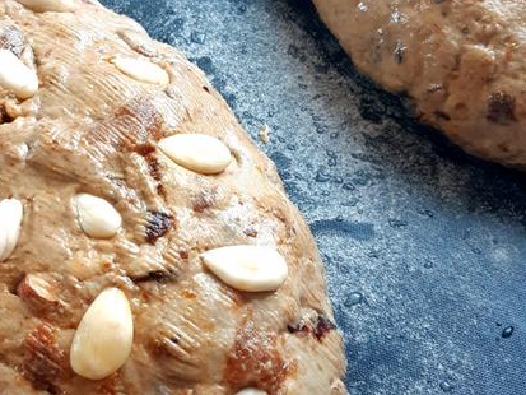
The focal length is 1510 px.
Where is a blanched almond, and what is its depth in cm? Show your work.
Location: (103, 337)
Opposite edges: (87, 379), (120, 289)
Size in the image = sqrt((120 - 87)^2 + (379 - 289)^2) = 96 px
Physical size ≈ 2.1 cm
Distance from the camera = focal length * physical size / size in the image = 1510 * 2.1 / 96 = 33.0 cm
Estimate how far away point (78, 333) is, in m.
0.334
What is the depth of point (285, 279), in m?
0.353
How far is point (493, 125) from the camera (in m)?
0.415
